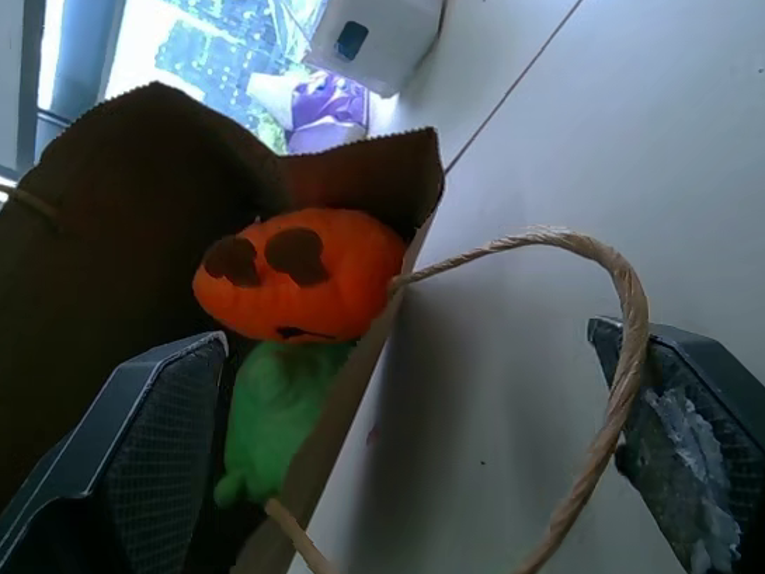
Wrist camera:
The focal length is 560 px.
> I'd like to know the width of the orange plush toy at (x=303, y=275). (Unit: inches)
Approximately 2.0 in.
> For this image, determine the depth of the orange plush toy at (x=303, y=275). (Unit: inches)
That's 8.0 in.
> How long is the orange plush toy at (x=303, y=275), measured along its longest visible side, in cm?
7.7 cm, roughly.
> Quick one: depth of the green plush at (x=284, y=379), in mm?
Its depth is about 224 mm.
